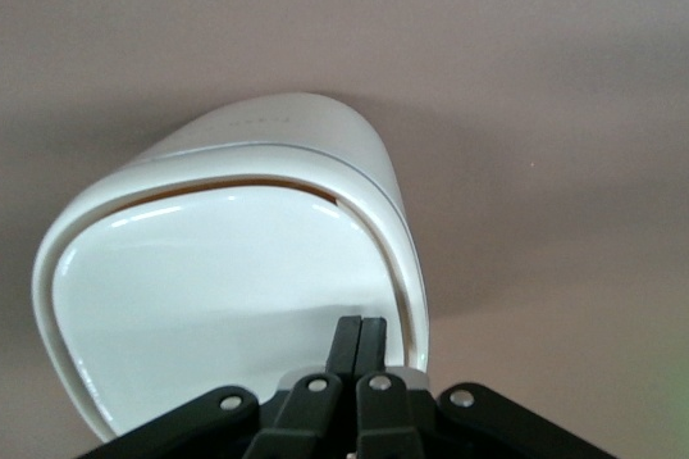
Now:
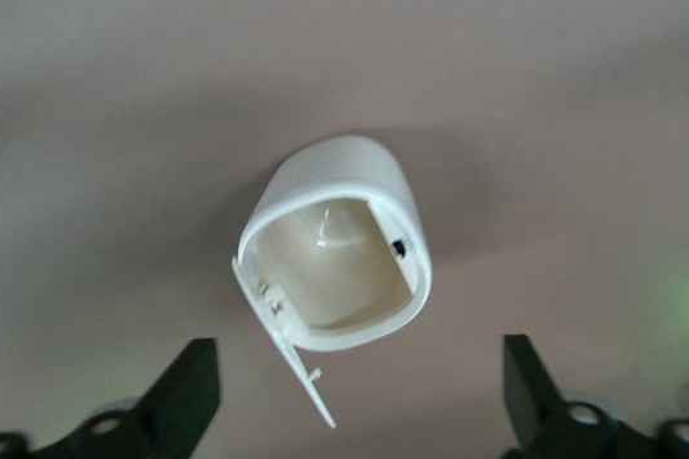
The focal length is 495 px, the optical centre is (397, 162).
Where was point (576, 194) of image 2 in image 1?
[636, 266]
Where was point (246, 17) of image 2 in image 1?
out of view
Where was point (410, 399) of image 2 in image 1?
out of view
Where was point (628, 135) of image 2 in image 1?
out of view
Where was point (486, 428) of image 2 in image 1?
out of view
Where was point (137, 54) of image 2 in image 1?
out of view
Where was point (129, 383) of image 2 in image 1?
out of view
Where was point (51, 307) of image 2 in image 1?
out of view
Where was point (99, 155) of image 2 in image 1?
out of view
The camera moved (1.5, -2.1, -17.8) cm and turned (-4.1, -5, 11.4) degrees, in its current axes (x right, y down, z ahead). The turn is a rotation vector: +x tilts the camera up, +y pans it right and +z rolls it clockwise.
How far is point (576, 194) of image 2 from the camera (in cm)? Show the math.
Same point in image 1: (636, 266)
Lens distortion: small
Corrected for the turn = (636, 266) rotated by (4.1, 5, -11.4) degrees = (702, 179)
Shift in x = 702 − 576 = 126 px
Pixels from centre = 702 − 397 = 305 px
Depth = (focal length × move right − pixels from centre × move ahead) / shift = (495 × 1.5 − 305 × (-17.8)) / 126 = (742.5 − (-5429)) / 126 = 6171.5 / 126 = 49.0 cm
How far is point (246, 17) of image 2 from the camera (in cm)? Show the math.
Same point in image 1: out of view, so can't triangulate
Depth by eye ≈ 40.6 cm
